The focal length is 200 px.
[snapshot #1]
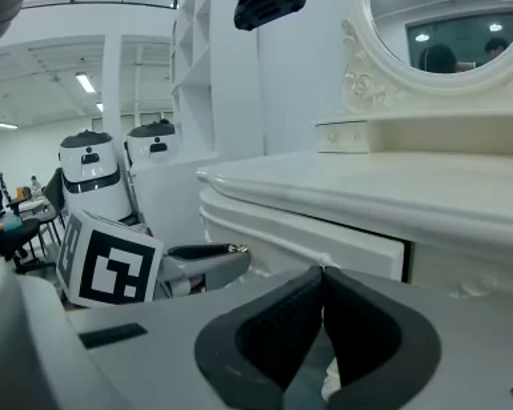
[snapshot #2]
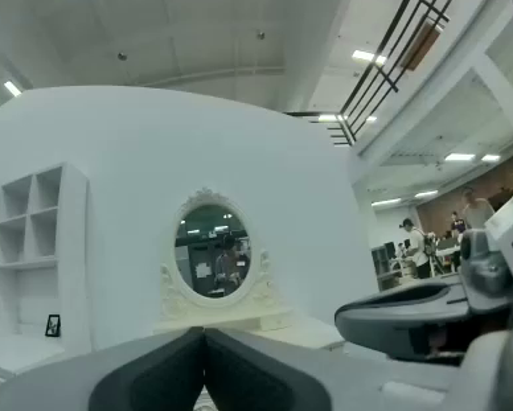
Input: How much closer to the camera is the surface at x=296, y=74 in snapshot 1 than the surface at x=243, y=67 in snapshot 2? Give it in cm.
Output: 416.2 cm
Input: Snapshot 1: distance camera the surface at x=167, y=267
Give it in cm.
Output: 21.3 cm
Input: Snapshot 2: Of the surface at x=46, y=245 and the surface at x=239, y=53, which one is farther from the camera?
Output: the surface at x=239, y=53
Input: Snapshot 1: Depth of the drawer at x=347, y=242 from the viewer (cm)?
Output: 16.4 cm
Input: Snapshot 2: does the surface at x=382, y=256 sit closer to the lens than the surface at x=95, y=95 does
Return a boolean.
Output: false
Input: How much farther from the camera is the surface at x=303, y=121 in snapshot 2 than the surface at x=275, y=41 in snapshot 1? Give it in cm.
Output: 93.6 cm
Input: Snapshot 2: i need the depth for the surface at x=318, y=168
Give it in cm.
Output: 151.1 cm
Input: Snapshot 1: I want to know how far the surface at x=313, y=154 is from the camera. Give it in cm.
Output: 52.1 cm
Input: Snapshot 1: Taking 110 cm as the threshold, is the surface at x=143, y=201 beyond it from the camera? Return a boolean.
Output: false
